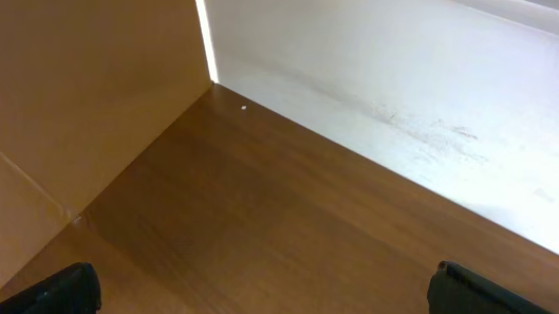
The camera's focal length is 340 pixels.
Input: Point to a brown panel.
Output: column 57, row 92
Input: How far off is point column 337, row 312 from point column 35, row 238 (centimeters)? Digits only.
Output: 53.3
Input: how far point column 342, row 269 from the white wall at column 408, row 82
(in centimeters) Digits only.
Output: 32.8
